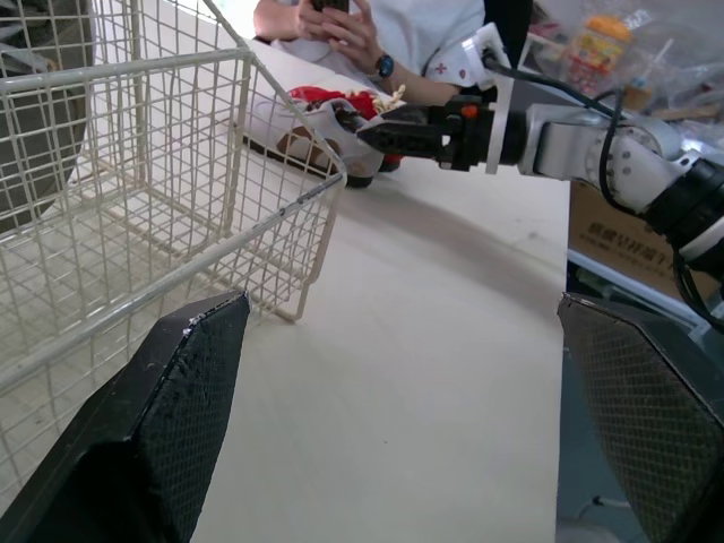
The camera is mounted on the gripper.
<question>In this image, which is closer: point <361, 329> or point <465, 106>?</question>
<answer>point <361, 329></answer>
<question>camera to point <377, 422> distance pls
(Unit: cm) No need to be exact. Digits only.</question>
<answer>25</answer>
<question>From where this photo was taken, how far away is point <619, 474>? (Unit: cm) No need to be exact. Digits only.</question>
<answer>8</answer>
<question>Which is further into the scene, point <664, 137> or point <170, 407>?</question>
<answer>point <664, 137></answer>
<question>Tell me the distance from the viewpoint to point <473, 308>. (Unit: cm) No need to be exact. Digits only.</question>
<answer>35</answer>
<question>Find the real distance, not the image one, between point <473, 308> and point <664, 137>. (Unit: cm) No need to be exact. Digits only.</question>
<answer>19</answer>
